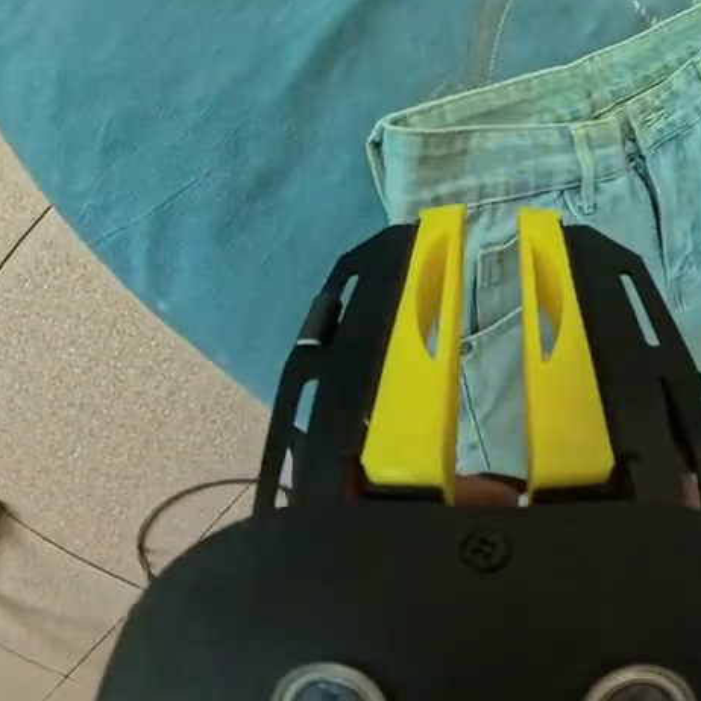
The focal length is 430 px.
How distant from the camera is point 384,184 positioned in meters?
0.278

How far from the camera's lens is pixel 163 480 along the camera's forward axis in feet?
3.585

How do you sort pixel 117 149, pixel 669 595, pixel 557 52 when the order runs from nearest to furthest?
pixel 669 595
pixel 117 149
pixel 557 52

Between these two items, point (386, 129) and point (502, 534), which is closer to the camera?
point (502, 534)

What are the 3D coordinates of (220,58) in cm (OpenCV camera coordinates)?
(-9.2, -16.8, 22.2)

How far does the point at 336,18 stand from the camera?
23.5 cm

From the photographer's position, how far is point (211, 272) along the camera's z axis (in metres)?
0.279

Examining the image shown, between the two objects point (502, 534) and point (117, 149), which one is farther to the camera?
point (117, 149)

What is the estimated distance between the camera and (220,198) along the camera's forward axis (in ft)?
0.846

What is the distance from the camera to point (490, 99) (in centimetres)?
27.2

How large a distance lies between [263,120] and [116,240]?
121 millimetres

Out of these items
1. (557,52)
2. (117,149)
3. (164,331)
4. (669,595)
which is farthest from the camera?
(164,331)

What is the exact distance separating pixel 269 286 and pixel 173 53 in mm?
161

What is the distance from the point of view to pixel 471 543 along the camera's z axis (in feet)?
0.186

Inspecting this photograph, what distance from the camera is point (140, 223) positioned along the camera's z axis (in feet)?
0.822

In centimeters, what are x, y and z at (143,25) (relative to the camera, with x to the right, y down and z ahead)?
(-14.0, -17.4, 19.8)

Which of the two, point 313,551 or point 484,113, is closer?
point 313,551

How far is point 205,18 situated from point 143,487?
112.2 centimetres

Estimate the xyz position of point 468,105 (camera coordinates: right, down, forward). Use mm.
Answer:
(79, -177, 268)

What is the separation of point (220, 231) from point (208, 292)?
42 millimetres

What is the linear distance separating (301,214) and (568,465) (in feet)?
0.843

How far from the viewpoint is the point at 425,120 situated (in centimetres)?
26.3

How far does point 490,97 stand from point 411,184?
0.324 ft
